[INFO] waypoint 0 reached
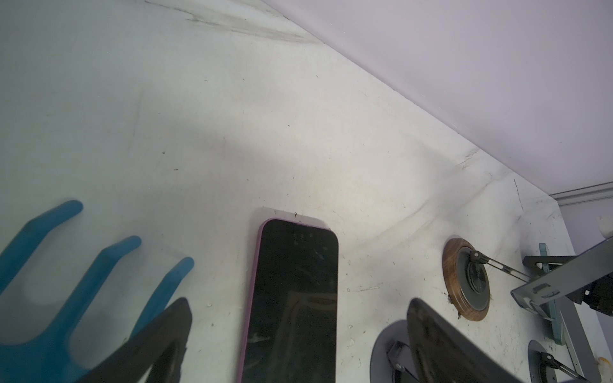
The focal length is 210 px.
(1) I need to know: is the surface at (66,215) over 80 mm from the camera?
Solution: Yes
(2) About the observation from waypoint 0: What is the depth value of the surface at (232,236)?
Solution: 158 mm
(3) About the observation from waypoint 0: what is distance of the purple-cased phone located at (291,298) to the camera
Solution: 157 mm
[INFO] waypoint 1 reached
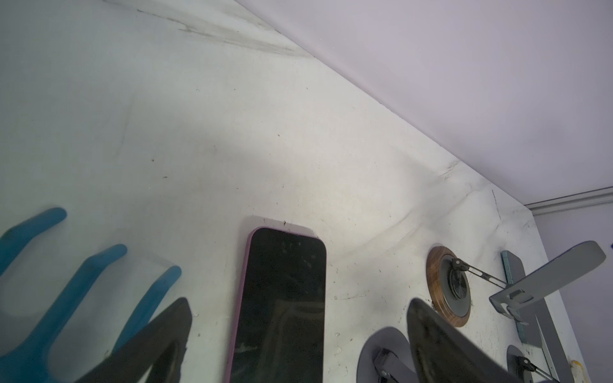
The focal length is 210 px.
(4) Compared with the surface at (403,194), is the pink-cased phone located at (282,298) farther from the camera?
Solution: No
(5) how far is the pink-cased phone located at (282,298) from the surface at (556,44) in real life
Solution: 453 mm
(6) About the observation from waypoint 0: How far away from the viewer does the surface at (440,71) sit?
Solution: 336 mm
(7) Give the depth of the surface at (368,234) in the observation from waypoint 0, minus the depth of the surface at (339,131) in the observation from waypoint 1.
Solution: -47 mm
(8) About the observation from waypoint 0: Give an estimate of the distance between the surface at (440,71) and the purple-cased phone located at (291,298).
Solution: 378 mm
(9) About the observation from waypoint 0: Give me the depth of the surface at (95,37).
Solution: 151 mm
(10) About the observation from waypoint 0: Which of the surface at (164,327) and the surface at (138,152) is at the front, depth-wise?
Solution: The surface at (164,327)
